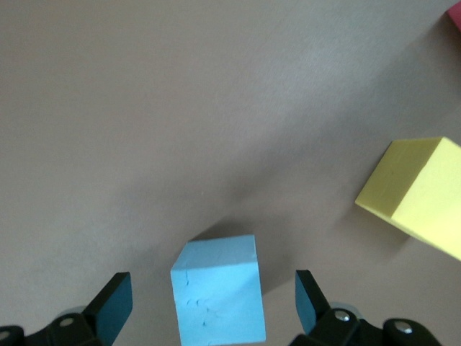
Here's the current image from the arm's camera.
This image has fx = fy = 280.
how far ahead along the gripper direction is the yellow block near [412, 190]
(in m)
approximately 0.025m
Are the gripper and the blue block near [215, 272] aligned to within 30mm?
yes
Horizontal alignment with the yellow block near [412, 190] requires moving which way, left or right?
right
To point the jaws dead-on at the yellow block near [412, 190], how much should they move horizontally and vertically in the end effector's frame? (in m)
right by 0.132m, then up by 0.046m
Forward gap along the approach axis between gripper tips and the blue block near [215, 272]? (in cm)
approximately 3.3cm
